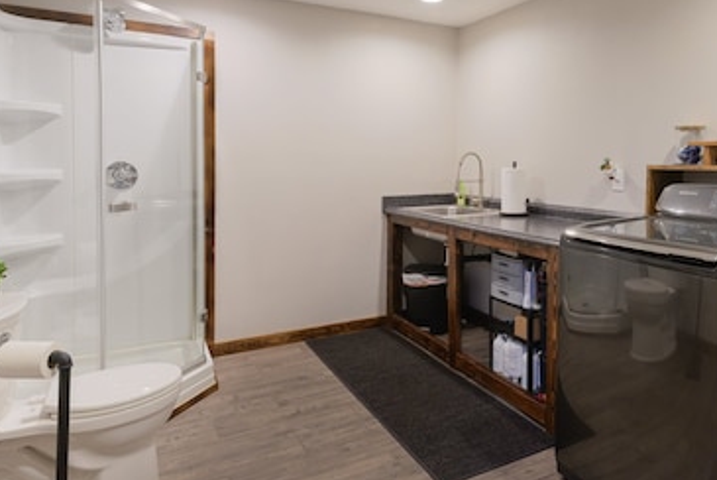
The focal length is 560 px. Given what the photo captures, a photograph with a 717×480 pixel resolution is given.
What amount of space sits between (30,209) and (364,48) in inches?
89.4

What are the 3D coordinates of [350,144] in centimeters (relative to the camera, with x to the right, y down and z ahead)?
(-3, -69, 413)

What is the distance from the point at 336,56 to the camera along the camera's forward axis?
4.03m

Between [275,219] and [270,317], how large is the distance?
0.68 m

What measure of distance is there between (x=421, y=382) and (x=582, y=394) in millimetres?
1337

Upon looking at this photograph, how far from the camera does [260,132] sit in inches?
153

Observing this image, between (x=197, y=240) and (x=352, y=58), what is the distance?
166 centimetres

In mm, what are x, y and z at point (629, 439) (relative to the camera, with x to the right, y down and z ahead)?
(928, 685, 1767)

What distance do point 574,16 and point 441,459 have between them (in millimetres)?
2568

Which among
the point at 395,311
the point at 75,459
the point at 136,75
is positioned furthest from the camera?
the point at 395,311

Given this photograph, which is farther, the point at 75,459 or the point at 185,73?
the point at 185,73

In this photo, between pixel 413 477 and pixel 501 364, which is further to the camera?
pixel 501 364

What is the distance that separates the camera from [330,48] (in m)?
4.01

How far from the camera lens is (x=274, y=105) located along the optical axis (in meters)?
3.90

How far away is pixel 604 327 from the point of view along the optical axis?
1859mm

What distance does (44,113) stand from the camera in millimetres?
3243

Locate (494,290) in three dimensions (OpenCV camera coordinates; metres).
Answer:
(0.76, 0.28, 3.01)

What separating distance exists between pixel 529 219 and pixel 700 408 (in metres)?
1.94

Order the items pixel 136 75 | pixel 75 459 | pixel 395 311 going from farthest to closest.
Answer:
pixel 395 311 → pixel 136 75 → pixel 75 459

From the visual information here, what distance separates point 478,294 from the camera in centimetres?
404

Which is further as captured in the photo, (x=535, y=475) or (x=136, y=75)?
(x=136, y=75)

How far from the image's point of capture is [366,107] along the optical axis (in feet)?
13.6

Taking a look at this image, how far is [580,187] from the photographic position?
3.17 m
